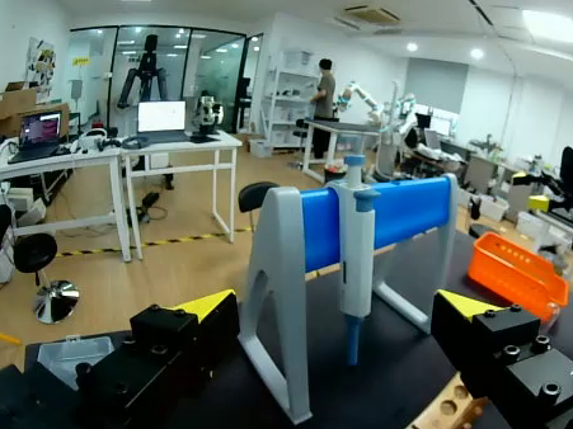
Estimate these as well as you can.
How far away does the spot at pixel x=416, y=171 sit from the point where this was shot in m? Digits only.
3.06
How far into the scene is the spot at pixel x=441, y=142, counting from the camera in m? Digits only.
4.65
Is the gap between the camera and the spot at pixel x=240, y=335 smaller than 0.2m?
No.
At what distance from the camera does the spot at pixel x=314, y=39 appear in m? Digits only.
4.15
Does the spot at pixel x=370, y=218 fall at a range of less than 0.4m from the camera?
Yes.
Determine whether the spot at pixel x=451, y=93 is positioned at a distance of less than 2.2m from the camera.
No.
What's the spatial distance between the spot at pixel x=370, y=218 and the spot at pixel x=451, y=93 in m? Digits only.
6.02
